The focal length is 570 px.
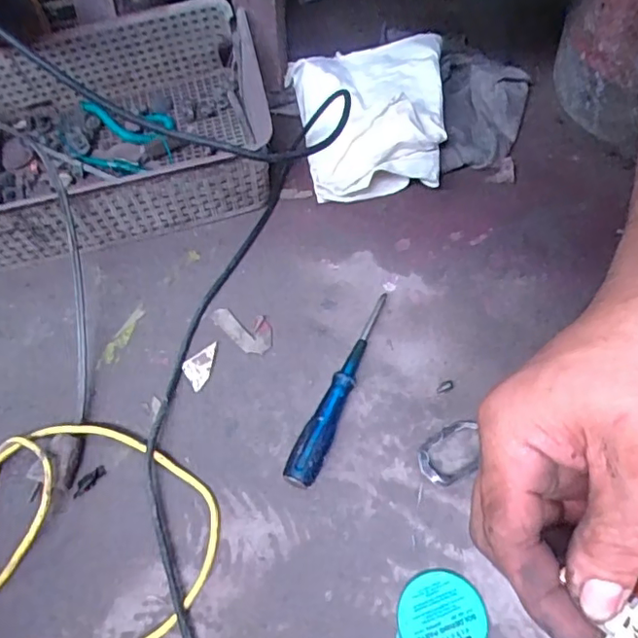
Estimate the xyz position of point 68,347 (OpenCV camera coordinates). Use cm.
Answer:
(-24.1, 2.8, 54.6)

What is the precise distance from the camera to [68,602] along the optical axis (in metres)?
0.45

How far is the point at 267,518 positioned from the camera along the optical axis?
1.521 feet

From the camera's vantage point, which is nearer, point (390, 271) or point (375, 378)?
point (375, 378)

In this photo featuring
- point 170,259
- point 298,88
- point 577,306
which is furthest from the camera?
point 298,88

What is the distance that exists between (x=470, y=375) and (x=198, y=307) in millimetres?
268

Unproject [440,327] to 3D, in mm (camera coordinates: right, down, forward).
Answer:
(115, 8, 539)

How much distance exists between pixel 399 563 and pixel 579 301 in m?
0.29

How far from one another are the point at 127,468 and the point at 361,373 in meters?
0.22

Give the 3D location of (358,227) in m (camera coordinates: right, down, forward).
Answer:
(0.042, -0.098, 0.606)

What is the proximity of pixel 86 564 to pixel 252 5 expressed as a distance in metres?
0.59

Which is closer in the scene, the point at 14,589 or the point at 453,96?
the point at 14,589

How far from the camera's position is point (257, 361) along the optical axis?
531mm

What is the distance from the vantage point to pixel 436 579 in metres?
0.43

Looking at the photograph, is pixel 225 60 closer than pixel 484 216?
No

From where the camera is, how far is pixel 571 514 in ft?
0.78

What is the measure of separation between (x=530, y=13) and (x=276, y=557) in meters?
0.79

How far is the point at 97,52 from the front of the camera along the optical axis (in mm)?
647

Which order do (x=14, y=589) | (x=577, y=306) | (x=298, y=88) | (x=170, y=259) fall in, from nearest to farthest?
(x=14, y=589)
(x=577, y=306)
(x=170, y=259)
(x=298, y=88)

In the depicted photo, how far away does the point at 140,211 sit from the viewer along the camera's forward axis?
1.890ft

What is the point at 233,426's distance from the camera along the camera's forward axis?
1.651 ft

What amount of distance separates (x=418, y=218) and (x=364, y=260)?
7.8 centimetres

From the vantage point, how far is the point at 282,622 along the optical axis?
425mm
